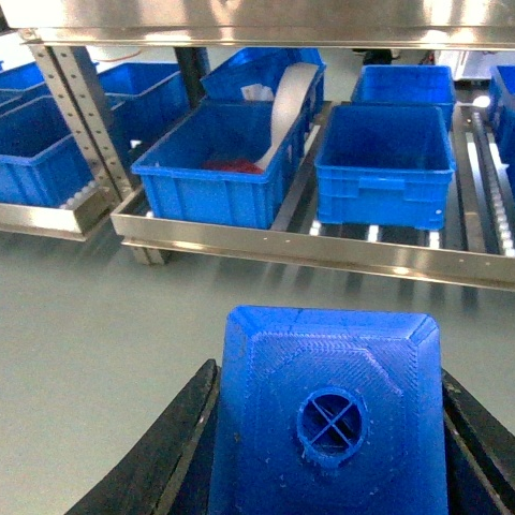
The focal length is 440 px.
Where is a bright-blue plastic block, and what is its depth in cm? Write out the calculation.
Location: (328, 428)
Endpoints: (218, 410), (442, 410)
Size in pixels = 442 - 218 = 224 px
Actual size: about 4.1 cm
Depth = focal length * actual size / size in pixels = 440 * 4.1 / 224 = 8.1 cm
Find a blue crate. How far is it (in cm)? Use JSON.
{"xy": [377, 185], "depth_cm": 102.8}
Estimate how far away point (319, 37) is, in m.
0.712
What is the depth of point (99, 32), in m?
0.815
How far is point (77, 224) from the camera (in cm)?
126.2
